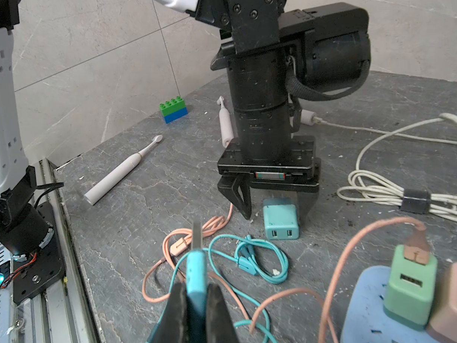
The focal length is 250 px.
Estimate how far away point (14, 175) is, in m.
0.34
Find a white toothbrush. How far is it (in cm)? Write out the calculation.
Location: (120, 172)
Opposite edges: (87, 201), (160, 135)
Apparent size = √((160 − 87)² + (201 − 135)²) = 98 px
Physical size ≈ 20.3 cm
Distance from the camera = focal length × physical size ÷ apparent size = 250 × 20.3 ÷ 98 = 51.8 cm
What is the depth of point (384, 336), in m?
0.20
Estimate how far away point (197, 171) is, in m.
0.47
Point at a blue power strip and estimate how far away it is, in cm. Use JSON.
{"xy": [369, 335], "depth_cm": 20.5}
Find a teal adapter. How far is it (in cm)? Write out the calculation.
Location: (281, 224)
Opposite edges: (263, 220), (297, 217)
Apparent size = √((297 − 263)² + (220 − 217)²) = 34 px
Physical size ≈ 4.2 cm
Distance from the camera = focal length × physical size ÷ apparent size = 250 × 4.2 ÷ 34 = 30.9 cm
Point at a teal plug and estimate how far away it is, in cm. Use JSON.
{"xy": [197, 269], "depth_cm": 8.7}
